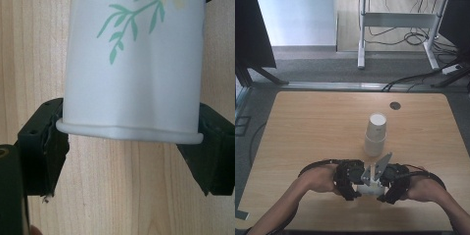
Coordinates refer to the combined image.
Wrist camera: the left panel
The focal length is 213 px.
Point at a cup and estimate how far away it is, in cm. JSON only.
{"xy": [132, 73], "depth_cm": 6.9}
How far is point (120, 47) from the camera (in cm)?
6.9
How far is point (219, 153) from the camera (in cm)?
7.4
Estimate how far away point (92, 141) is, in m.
0.170
